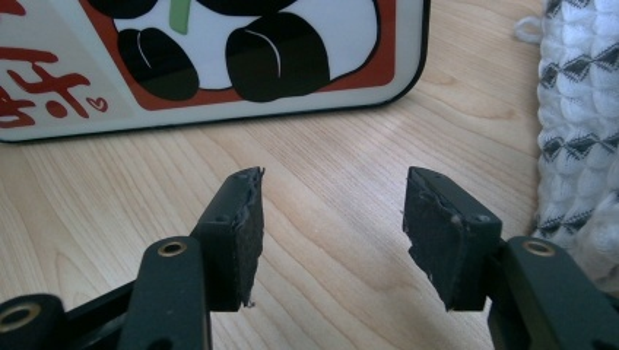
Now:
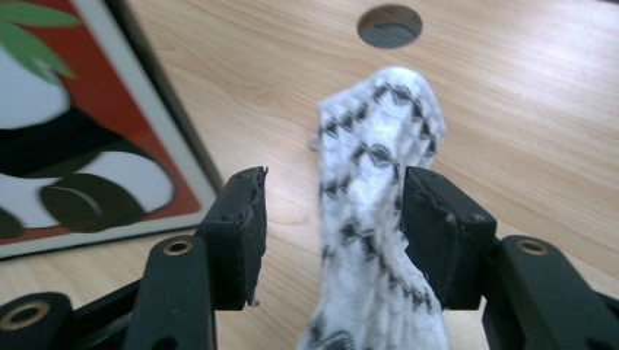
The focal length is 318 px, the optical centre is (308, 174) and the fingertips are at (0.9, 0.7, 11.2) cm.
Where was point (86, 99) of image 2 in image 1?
out of view
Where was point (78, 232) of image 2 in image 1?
[247, 100]
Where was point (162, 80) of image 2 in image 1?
out of view
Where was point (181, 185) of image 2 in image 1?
[388, 42]
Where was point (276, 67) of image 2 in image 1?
out of view
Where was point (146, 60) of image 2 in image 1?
out of view
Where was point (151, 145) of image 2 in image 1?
out of view
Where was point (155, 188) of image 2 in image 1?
[357, 44]
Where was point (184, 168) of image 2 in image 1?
[402, 14]
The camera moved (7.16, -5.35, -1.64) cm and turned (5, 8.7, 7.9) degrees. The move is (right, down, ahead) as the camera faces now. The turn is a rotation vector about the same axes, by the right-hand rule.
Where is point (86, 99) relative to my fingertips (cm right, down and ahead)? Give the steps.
Same point in image 1: out of view, so can't triangulate
Estimated depth ≈ 12.7 cm
Right of the camera = (x − centre x) × depth ÷ focal length = (86 − 308) × 12.7 ÷ 318 = -8.9 cm
Down from the camera = (y − centre y) × depth ÷ focal length = (99 − 174) × 12.7 ÷ 318 = -3.0 cm
Offset = (right, down, depth) − fingertips = (-8.9, -3.0, 12.7) − (0.9, 0.7, 11.2) = (-9.8, -3.7, 1.5) cm
Between the fingers? no
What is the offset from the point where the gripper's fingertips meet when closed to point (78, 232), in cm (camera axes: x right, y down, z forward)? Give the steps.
Same point in image 1: (247, 100)
Lens distortion: small
Corrected for the turn = (247, 100) rotated by (-5, -8.7, -7.9) degrees = (188, 139)
Parallax in x = 188 − 78 = 110 px
Pixels from centre = 188 − 308 = -120 px
Depth = (focal length × move right − pixels from centre × move ahead) ÷ parallax = (318 × 7.16 − (-120) × (-1.64)) ÷ 110 = (2276.88 − 196.8) ÷ 110 = 2080.08 ÷ 110 = 18.9 cm
Right of the camera = (x − centre x) × depth ÷ focal length = (78 − 308) × 18.9 ÷ 318 = -13.7 cm
Down from the camera = (y − centre y) × depth ÷ focal length = (232 − 174) × 18.9 ÷ 318 = 3.4 cm
Offset = (right, down, depth) − fingertips = (-13.7, 3.4, 18.9) − (0.9, 0.7, 11.2) = (-14.6, 2.7, 7.7) cm
Between the fingers? no
